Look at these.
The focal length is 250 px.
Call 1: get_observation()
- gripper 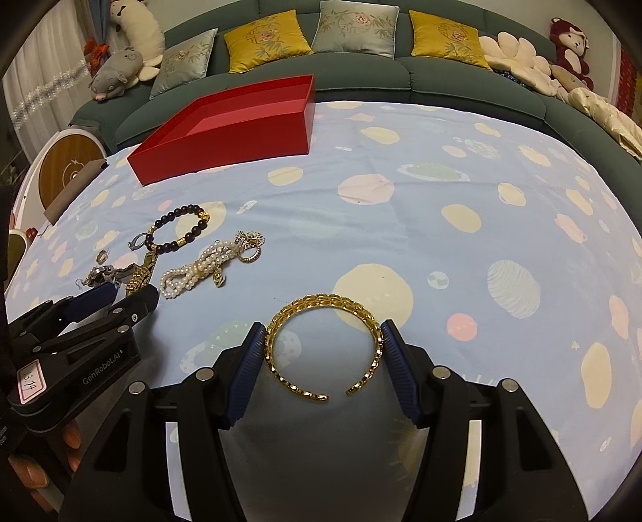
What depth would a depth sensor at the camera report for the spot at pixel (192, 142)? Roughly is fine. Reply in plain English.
The spot at pixel (192, 142) sits 0.22 meters from the camera.

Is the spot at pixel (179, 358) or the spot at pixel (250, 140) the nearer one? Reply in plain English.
Of the spot at pixel (179, 358) and the spot at pixel (250, 140), the camera is closer to the spot at pixel (179, 358).

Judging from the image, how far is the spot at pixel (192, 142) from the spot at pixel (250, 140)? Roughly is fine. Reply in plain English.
The spot at pixel (192, 142) and the spot at pixel (250, 140) sit about 0.07 meters from each other.

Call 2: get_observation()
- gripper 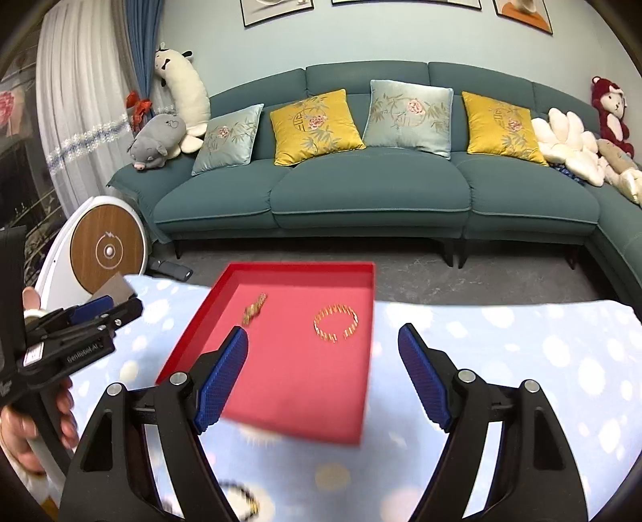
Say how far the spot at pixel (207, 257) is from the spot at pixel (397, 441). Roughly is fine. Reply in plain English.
In the real scene, the spot at pixel (207, 257) and the spot at pixel (397, 441) are separated by 1.27 meters, point to point.

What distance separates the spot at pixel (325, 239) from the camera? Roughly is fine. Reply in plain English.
From the lens, the spot at pixel (325, 239) is about 1.19 meters away.

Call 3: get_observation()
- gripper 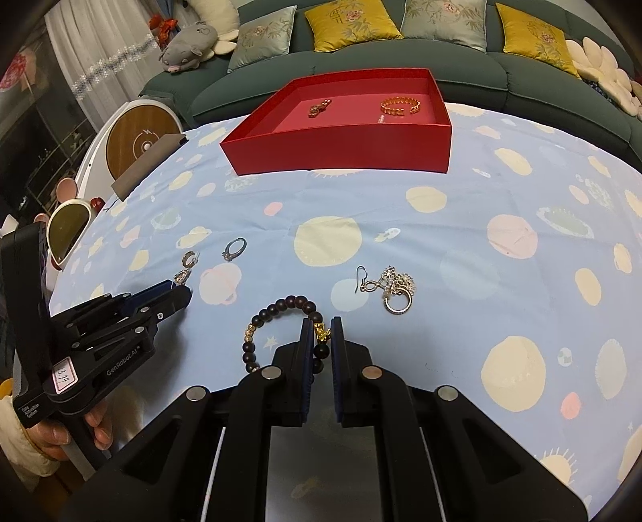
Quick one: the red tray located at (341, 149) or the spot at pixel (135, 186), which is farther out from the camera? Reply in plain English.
Of the pair the spot at pixel (135, 186) and the red tray located at (341, 149), the one farther out is the spot at pixel (135, 186).

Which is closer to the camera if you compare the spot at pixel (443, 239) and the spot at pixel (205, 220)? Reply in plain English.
Between the spot at pixel (443, 239) and the spot at pixel (205, 220), the one closer to the camera is the spot at pixel (443, 239).

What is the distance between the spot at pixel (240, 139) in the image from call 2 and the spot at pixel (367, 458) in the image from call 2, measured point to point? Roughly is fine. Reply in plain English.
A string stretched from the spot at pixel (240, 139) in the image from call 2 to the spot at pixel (367, 458) in the image from call 2 would measure 1.31 meters.

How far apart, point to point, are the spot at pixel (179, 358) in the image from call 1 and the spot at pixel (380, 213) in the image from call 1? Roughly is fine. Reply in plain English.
Taking depth into account, the spot at pixel (179, 358) in the image from call 1 and the spot at pixel (380, 213) in the image from call 1 are 0.17 meters apart.

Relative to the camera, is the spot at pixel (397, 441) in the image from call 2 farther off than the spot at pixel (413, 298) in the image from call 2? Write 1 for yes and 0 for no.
0

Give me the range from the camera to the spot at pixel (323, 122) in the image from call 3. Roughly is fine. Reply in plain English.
The camera depth at the spot at pixel (323, 122) in the image from call 3 is 0.31 meters.

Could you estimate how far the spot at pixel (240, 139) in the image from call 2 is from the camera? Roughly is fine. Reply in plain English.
Relative to the camera, the spot at pixel (240, 139) in the image from call 2 sits at a depth of 1.11 meters.

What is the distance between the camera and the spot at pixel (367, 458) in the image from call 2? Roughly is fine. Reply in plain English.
The range from the camera to the spot at pixel (367, 458) in the image from call 2 is 0.18 meters.

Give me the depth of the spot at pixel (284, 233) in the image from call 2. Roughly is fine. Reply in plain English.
From the lens, the spot at pixel (284, 233) in the image from call 2 is about 0.94 meters away.

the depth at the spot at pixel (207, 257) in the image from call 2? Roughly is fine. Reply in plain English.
The estimated depth of the spot at pixel (207, 257) in the image from call 2 from the camera is 1.24 meters.

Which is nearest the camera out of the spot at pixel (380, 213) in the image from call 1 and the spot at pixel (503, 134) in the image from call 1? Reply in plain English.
Of the spot at pixel (380, 213) in the image from call 1 and the spot at pixel (503, 134) in the image from call 1, the shallower in depth is the spot at pixel (380, 213) in the image from call 1.

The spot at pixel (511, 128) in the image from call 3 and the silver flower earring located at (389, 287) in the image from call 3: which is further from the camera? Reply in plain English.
As for the spot at pixel (511, 128) in the image from call 3 and the silver flower earring located at (389, 287) in the image from call 3, the farther away is the spot at pixel (511, 128) in the image from call 3.

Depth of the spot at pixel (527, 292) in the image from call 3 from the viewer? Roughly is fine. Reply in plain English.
The distance from the camera to the spot at pixel (527, 292) in the image from call 3 is 0.12 meters.

